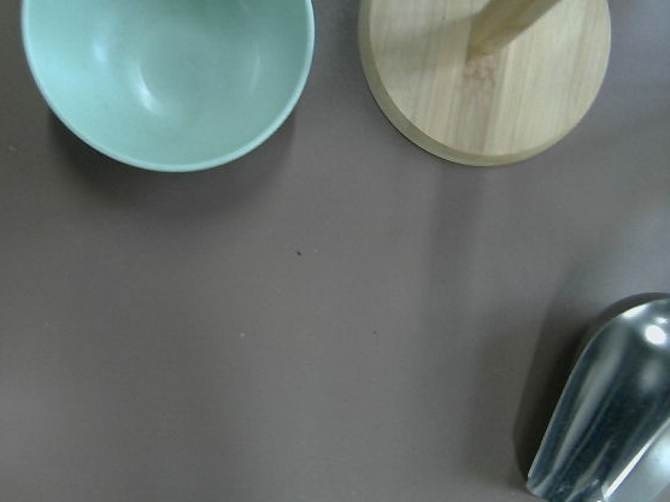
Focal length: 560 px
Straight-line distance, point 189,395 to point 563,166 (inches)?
~10.3 in
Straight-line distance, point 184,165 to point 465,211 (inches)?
~6.6 in
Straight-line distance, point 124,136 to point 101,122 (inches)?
~0.5 in
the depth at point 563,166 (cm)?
I'd say 34.3 cm.
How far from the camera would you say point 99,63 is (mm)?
That's 291 mm.
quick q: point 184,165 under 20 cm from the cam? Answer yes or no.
No
